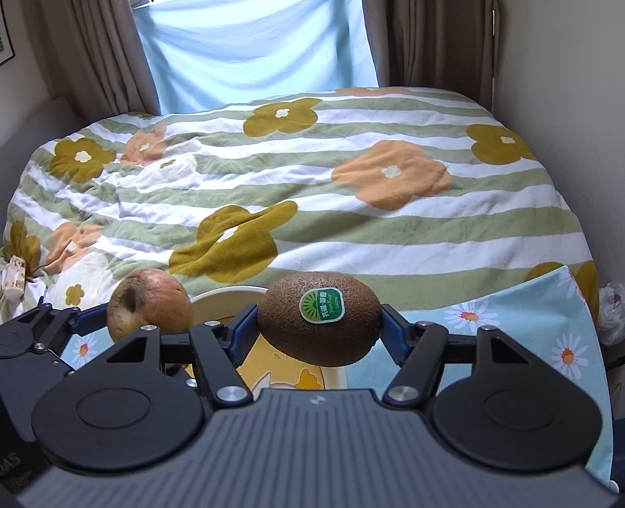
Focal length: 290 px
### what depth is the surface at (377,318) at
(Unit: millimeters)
Approx. 119 millimeters

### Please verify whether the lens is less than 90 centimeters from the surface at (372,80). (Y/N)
N

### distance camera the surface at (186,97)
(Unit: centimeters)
Approx. 130.4 centimeters

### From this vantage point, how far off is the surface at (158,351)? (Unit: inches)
Approx. 2.8 inches

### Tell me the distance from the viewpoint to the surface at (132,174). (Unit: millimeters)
Approx. 886 millimeters

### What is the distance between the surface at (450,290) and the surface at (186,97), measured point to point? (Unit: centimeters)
Approx. 150.5 centimeters

